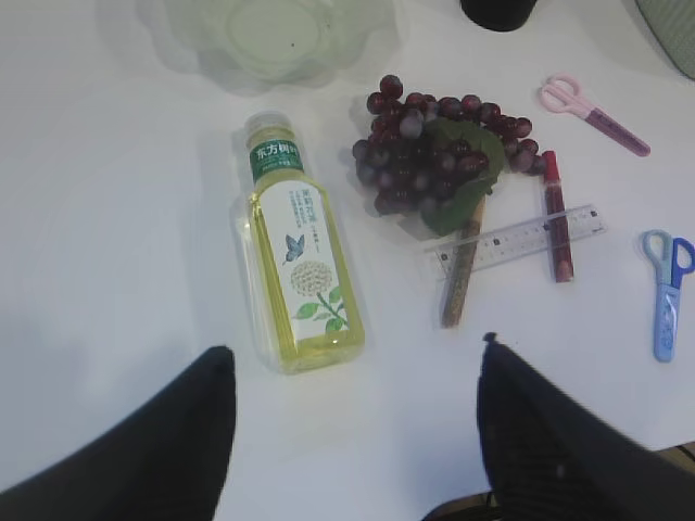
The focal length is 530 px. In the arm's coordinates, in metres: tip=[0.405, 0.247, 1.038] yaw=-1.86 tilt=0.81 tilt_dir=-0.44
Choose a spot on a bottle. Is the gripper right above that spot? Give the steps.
Bottle: pixel (310, 295)
Going straight down, the gripper lands at: (286, 456)
Offset right in the image ~ 0.006 m
Offset up in the image ~ 0.095 m
Image right, in the arm's axes = (cos(yaw), sin(yaw)) = (cos(-1.86), sin(-1.86)) = (-0.285, -0.958)
Image up, in the arm's axes = (-sin(yaw), cos(yaw)) = (0.958, -0.285)
Move = offset right * image right + offset up * image up = 0.006 * (-0.285, -0.958) + 0.095 * (0.958, -0.285) = (0.089, -0.033) m
New position = tip + move = (0.405, 0.247) + (0.089, -0.033) = (0.494, 0.214) m
Distance to move = sqrt(0.089**2 + (-0.033)**2) = 0.095 m
Lined up (within 0.02 m)? 0.095 >= 0.02, so no
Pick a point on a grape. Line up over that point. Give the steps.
Grape: pixel (392, 87)
Going straight down, the gripper lands at: (286, 456)
Offset right in the image ~ 0.069 m
Offset up in the image ~ 0.289 m
Image right, in the arm's axes = (cos(yaw), sin(yaw)) = (cos(-1.86), sin(-1.86)) = (-0.285, -0.958)
Image up, in the arm's axes = (-sin(yaw), cos(yaw)) = (0.958, -0.285)
Move = offset right * image right + offset up * image up = 0.069 * (-0.285, -0.958) + 0.289 * (0.958, -0.285) = (0.257, -0.148) m
New position = tip + move = (0.405, 0.247) + (0.257, -0.148) = (0.662, 0.099) m
Distance to move = sqrt(0.257**2 + (-0.148)**2) = 0.297 m
Already lined up (within 0.02 m)? 0.297 >= 0.02, so no
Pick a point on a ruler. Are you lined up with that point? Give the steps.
Ruler: pixel (505, 244)
Going straight down, the gripper lands at: (286, 456)
Offset right in the image ~ 0.180 m
Offset up in the image ~ 0.174 m
Image right, in the arm's axes = (cos(yaw), sin(yaw)) = (cos(-1.86), sin(-1.86)) = (-0.285, -0.958)
Image up, in the arm's axes = (-sin(yaw), cos(yaw)) = (0.958, -0.285)
Move = offset right * image right + offset up * image up = 0.180 * (-0.285, -0.958) + 0.174 * (0.958, -0.285) = (0.115, -0.222) m
New position = tip + move = (0.405, 0.247) + (0.115, -0.222) = (0.520, 0.025) m
Distance to move = sqrt(0.115**2 + (-0.222)**2) = 0.250 m
Lined up (within 0.02 m)? 0.250 >= 0.02, so no
